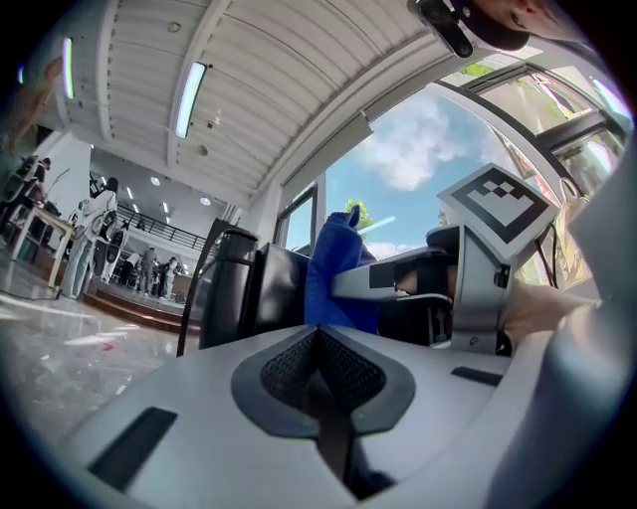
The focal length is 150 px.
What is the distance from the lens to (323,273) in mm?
150

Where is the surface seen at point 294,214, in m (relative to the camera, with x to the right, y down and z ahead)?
(-0.340, -0.563, 2.162)

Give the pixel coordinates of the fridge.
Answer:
(281, 289)

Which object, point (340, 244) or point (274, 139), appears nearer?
point (340, 244)

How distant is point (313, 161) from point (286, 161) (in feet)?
1.808

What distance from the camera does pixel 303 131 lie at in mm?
1821

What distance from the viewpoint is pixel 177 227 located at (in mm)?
6082

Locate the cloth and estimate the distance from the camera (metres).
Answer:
(333, 267), 0.151 metres

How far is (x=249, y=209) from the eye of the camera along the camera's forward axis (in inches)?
126.38

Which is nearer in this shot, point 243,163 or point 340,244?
point 340,244

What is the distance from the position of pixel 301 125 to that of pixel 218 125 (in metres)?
1.333

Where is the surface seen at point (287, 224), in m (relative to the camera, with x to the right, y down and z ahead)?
(-0.449, -0.422, 2.201)

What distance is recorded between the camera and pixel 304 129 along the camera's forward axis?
5.945 feet

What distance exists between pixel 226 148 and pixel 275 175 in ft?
3.375

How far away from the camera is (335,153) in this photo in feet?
4.935

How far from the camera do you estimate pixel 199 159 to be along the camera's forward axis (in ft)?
7.173

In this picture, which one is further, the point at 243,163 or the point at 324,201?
the point at 243,163

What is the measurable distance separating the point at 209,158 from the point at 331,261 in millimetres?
3423

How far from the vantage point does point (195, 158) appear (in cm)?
214.4
